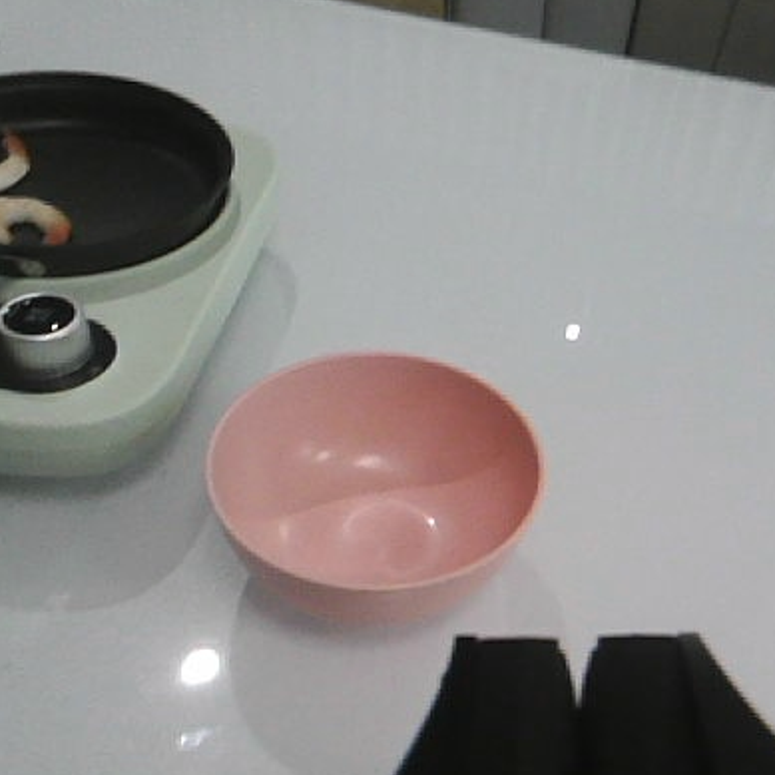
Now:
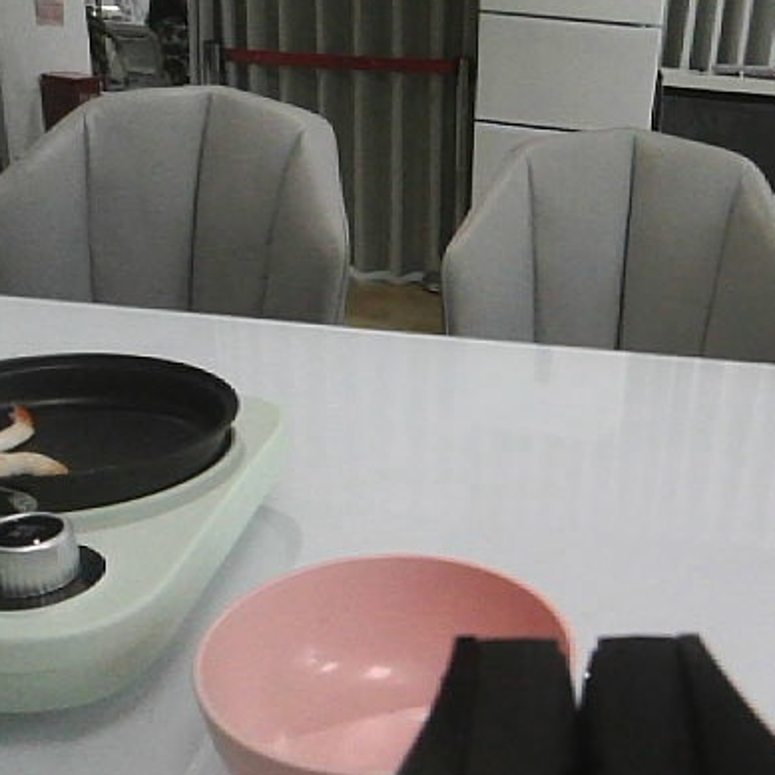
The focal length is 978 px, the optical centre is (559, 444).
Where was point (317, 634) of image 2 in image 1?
[314, 424]
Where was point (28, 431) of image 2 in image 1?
[24, 166]
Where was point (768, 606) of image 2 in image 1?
[731, 399]
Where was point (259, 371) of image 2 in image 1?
[250, 67]
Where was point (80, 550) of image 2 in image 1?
[91, 327]
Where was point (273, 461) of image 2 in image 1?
[269, 212]
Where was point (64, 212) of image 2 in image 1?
out of view
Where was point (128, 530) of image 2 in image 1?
[134, 303]
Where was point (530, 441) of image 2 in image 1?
[528, 181]
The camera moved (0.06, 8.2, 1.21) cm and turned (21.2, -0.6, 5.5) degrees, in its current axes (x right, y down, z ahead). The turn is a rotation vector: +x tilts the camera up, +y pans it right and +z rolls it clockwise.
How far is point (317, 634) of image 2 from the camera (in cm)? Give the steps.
In image 1: (314, 424)
Lens distortion: small
Corrected for the turn = (314, 424) rotated by (-21.2, 0.6, -5.5) degrees = (326, 825)
Shift in y = 825 − 634 = 191 px
Pixels from centre = 825 − 444 = 381 px
Depth = (focal length × move down − pixels from centre × move ahead) ÷ shift = (978 × 8.2 − 381 × 1.21) ÷ 191 = (8019.6 − 461.01) ÷ 191 = 7558.59 ÷ 191 = 39.6 cm
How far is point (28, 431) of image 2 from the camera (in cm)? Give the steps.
In image 1: (24, 166)
Lens distortion: small
Corrected for the turn = (24, 166) rotated by (-21.2, 0.6, -5.5) degrees = (44, 585)
Shift in y = 585 − 431 = 154 px
Pixels from centre = 585 − 444 = 141 px
Depth = (focal length × move down − pixels from centre × move ahead) ÷ shift = (978 × 8.2 − 141 × 1.21) ÷ 154 = (8019.6 − 170.61) ÷ 154 = 7848.99 ÷ 154 = 51.0 cm
